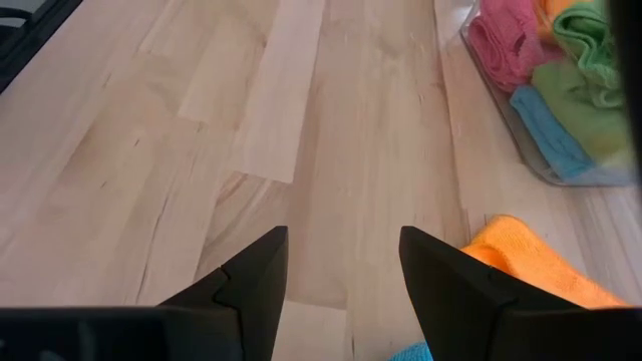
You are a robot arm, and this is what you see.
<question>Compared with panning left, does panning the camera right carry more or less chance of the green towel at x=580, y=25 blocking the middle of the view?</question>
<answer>more</answer>
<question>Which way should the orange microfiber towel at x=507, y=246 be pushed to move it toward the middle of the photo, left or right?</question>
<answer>left</answer>
